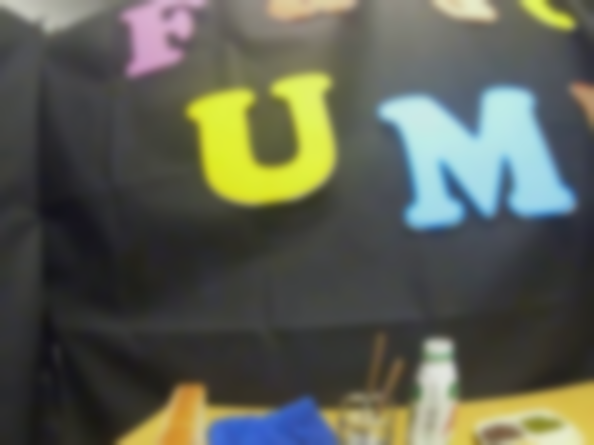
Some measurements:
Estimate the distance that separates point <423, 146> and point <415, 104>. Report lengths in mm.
105 mm
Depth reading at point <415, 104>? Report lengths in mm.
741 mm
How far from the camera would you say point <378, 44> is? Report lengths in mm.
784 mm
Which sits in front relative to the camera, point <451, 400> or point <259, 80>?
Point <451, 400>
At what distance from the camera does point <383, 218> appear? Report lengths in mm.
718 mm
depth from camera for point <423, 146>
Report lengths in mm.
724 mm
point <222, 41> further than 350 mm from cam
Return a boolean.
True
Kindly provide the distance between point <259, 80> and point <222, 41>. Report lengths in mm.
181 mm
